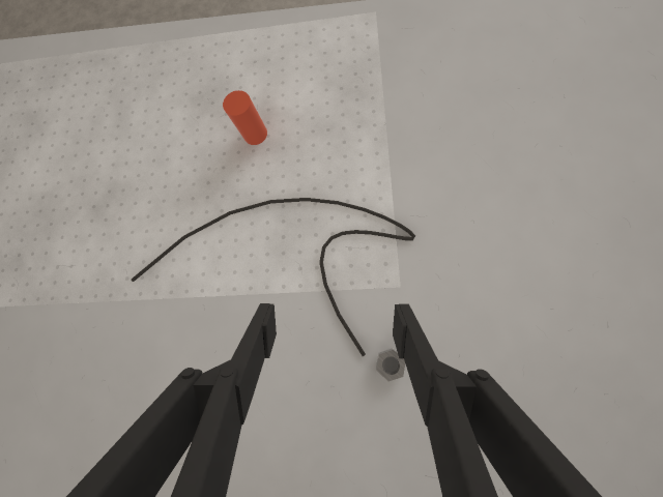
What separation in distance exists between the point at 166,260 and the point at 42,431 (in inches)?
6.47

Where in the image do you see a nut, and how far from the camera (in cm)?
(394, 374), 21.6 cm

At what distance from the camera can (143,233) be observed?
10.75 inches

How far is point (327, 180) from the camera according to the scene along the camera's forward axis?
0.264 meters

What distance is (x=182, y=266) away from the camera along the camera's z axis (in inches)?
10.31

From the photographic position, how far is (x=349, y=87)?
0.926 feet

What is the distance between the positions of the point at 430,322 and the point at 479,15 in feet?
0.943

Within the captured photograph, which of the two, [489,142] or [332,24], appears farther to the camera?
[332,24]

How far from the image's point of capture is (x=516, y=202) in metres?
0.243

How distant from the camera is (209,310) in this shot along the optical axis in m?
0.251

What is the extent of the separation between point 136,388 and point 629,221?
1.331 feet

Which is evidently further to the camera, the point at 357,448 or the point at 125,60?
the point at 125,60

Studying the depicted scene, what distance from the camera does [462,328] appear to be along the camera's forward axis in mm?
227

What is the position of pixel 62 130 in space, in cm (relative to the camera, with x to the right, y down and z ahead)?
(-27.3, -11.9, 30.8)

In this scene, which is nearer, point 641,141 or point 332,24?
point 641,141

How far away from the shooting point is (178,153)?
28.7cm

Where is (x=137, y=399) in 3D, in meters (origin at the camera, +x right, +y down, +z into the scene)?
(-0.155, 0.120, 0.242)

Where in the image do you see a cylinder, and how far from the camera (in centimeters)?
[244, 117], 24.3 centimeters

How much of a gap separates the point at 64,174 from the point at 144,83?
0.120m
